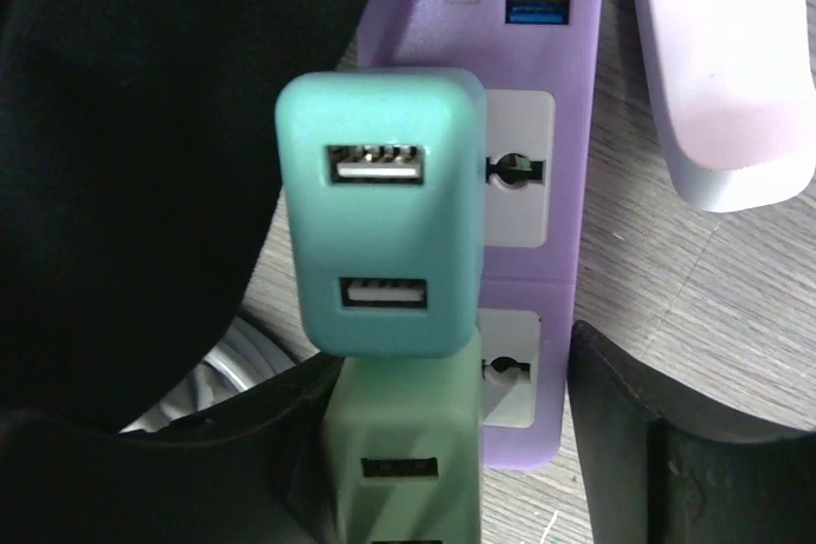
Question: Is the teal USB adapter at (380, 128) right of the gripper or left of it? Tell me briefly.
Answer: Pretty sure it's left.

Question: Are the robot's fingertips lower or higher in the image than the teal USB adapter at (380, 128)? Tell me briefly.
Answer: The robot's fingertips are lower in the image.

